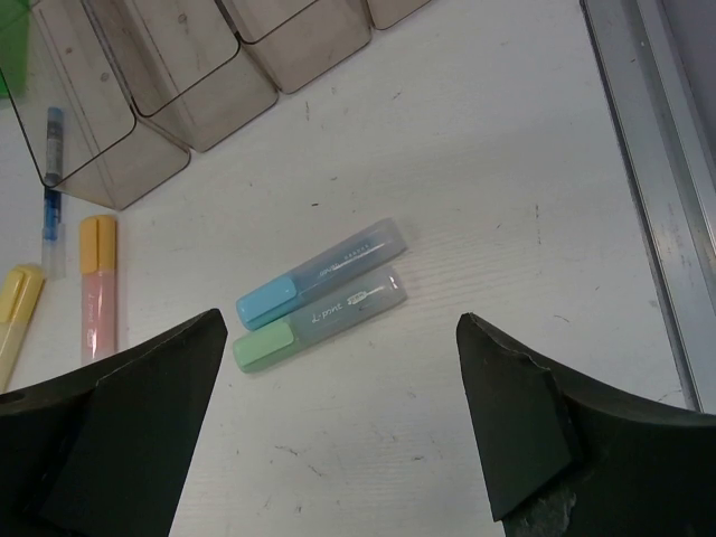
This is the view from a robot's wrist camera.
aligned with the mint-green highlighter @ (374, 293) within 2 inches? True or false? false
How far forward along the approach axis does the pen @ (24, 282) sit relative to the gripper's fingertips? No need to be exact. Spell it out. five inches
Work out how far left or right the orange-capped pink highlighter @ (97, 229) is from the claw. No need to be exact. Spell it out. seven inches to the left
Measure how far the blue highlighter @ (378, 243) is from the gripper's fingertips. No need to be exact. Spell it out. five inches
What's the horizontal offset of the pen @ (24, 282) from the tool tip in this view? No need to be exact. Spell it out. ten inches to the left
